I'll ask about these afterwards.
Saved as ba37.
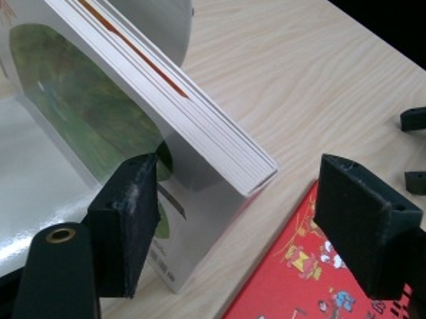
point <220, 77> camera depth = 301mm
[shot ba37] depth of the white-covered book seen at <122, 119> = 91mm
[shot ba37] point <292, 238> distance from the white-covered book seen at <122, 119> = 157mm
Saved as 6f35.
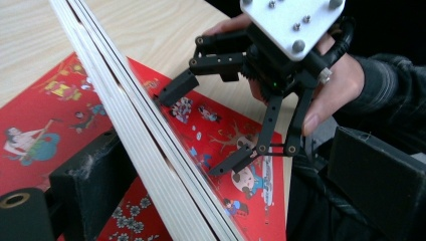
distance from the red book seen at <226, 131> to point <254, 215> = 88mm
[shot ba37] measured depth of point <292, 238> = 210mm
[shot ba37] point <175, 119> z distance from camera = 88mm
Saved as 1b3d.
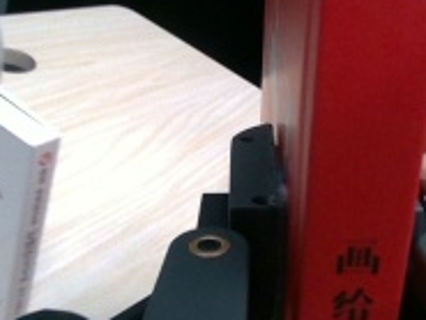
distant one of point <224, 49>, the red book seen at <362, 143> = Point <224, 49>
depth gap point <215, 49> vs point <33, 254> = 1300mm
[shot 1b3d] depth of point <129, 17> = 687mm
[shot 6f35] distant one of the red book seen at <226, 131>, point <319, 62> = The red book seen at <226, 131>
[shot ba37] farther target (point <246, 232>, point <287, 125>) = Point <287, 125>
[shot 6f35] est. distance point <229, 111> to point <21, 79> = 197mm
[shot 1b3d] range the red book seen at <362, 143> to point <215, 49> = 1542mm
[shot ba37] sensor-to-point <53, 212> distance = 189mm
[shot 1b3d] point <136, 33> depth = 652mm
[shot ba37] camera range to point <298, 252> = 205mm
